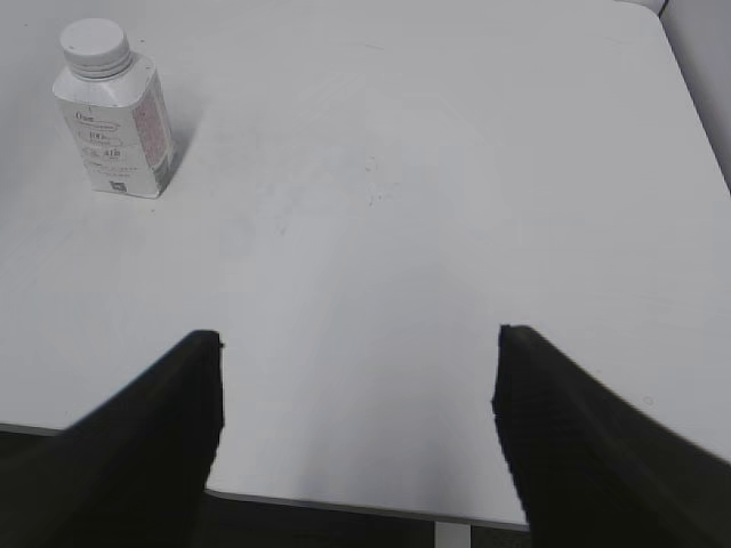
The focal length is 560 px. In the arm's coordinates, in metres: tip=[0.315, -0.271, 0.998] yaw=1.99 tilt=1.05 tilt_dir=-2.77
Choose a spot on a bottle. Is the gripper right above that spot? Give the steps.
Bottle: at (113, 133)
Where the gripper would land: (322, 546)
Error right in the picture: about -0.153 m
Error up in the picture: about 0.247 m
Picture right, in the arm's axes = (cos(yaw), sin(yaw)) = (cos(1.99), sin(1.99)) = (-0.407, 0.913)
Picture up, in the arm's axes = (-sin(yaw), cos(yaw)) = (-0.913, -0.407)
Move = error right * picture right + error up * picture up = -0.153 * (-0.407, 0.913) + 0.247 * (-0.913, -0.407) = (-0.163, -0.240) m
Target = tip + move = (0.315, -0.271) + (-0.163, -0.240) = (0.152, -0.511) m
Distance to move = sqrt((-0.163)^2 + (-0.240)^2) = 0.290 m
Lined up (within 0.02 m)? 0.290 >= 0.02, so no
